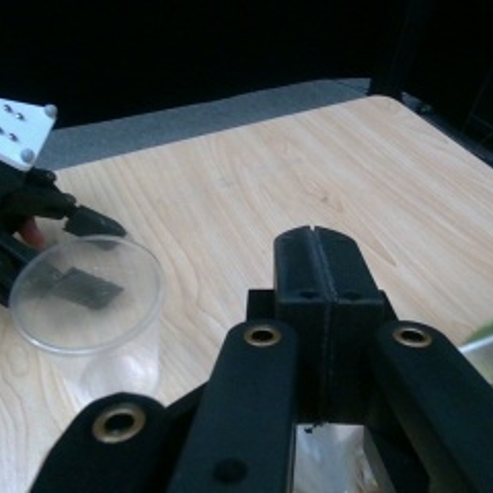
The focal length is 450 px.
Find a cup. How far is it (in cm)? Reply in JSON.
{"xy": [87, 292], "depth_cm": 23.9}
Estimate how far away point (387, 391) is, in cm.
6.9
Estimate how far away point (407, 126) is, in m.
0.530
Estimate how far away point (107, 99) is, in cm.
129.6
